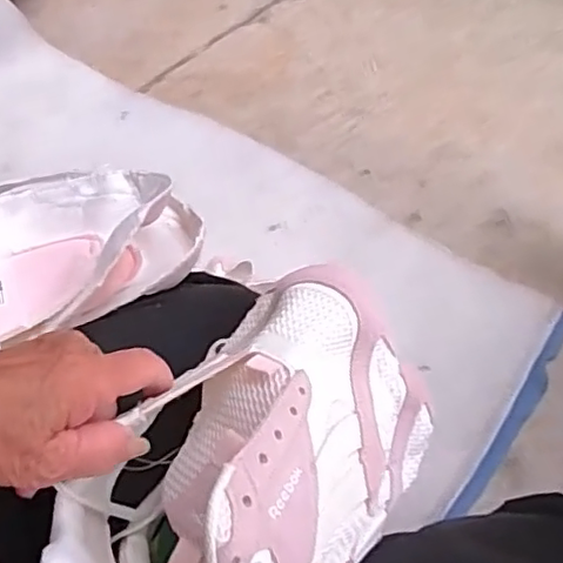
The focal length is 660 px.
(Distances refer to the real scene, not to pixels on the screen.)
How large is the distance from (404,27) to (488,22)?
0.144 meters

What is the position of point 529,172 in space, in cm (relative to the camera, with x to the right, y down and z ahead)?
(34.3, -16.0, 98.6)

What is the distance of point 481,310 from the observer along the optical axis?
87.3cm

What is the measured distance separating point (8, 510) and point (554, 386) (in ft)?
2.232

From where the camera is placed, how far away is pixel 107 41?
106.0cm

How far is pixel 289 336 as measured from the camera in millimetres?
360

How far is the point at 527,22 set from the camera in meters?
1.154

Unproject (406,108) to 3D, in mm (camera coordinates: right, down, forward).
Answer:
(188, -269, 1031)

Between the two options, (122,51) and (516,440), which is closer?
(516,440)

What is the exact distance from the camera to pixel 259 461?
0.298 meters

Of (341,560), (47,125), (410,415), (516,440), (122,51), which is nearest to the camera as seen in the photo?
(341,560)

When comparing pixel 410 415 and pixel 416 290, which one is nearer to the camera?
pixel 410 415

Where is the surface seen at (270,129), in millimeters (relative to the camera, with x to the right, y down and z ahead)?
(-18, -235, 1003)

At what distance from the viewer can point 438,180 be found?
970 millimetres

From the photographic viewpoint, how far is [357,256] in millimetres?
889

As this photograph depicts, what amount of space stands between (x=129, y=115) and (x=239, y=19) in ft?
0.943

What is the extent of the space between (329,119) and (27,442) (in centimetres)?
82.3

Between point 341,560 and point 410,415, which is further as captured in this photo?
point 410,415

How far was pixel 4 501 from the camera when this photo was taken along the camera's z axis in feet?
1.077

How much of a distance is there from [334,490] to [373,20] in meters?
0.988

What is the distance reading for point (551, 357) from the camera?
85.8 cm

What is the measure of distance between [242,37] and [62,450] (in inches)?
37.14

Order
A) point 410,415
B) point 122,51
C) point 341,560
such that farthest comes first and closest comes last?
point 122,51
point 410,415
point 341,560
